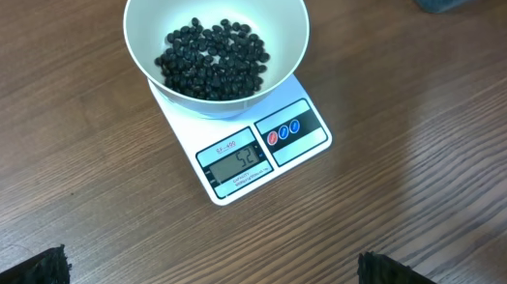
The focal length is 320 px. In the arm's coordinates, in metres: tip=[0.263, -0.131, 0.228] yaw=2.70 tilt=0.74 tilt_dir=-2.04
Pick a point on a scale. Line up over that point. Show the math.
Scale: pixel (247, 147)
Where the gripper would land: (216, 254)
Gap right in the picture ≈ 0.031 m
Gap up in the picture ≈ 0.110 m
Picture right, in the arm's axes = (cos(yaw), sin(yaw)) = (cos(2.70), sin(2.70)) = (-0.904, 0.427)
Picture up, in the arm's axes = (-sin(yaw), cos(yaw)) = (-0.427, -0.904)
Move = gap right · picture right + gap up · picture up = 0.031 · (-0.904, 0.427) + 0.110 · (-0.427, -0.904) = (-0.075, -0.086) m
Goal = tip + move = (0.263, -0.131) + (-0.075, -0.086) = (0.188, -0.217) m
Distance to move = √((-0.075)² + (-0.086)²) = 0.114 m
Lined up before the move (within 0.02 m)? 0.114 ≥ 0.02, so no
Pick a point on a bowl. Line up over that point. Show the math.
Bowl: pixel (262, 5)
Where the gripper would land: (216, 254)
Gap right in the picture ≈ 0.046 m
Gap up in the picture ≈ 0.255 m
Picture right, in the arm's axes = (cos(yaw), sin(yaw)) = (cos(2.70), sin(2.70)) = (-0.904, 0.427)
Picture up, in the arm's axes = (-sin(yaw), cos(yaw)) = (-0.427, -0.904)
Move = gap right · picture right + gap up · picture up = 0.046 · (-0.904, 0.427) + 0.255 · (-0.427, -0.904) = (-0.150, -0.211) m
Goal = tip + move = (0.263, -0.131) + (-0.150, -0.211) = (0.113, -0.342) m
Distance to move = √((-0.150)² + (-0.211)²) = 0.259 m
Lined up before the move (within 0.02 m)? 0.259 ≥ 0.02, so no
